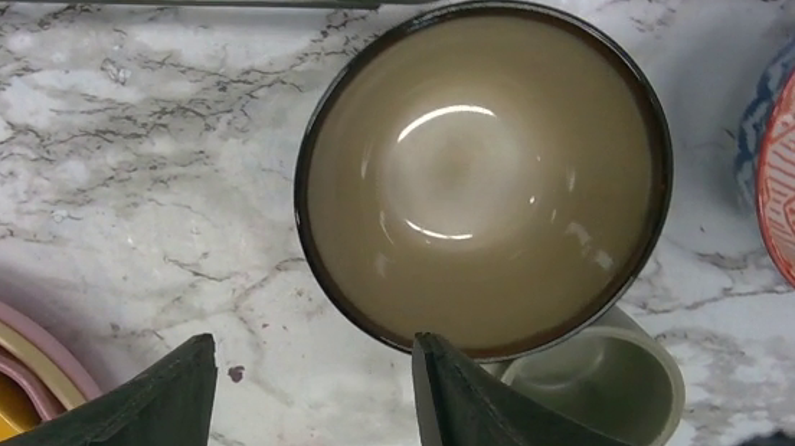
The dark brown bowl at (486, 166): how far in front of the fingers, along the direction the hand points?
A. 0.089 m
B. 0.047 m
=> A.
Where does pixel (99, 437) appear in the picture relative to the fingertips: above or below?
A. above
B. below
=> B.
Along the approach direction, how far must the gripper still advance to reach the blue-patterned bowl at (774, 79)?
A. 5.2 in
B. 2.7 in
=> B.
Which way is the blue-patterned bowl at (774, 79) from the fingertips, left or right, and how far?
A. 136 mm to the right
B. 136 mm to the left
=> A.
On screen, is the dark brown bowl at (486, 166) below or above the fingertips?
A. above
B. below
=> A.
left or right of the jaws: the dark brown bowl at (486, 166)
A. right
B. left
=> A.
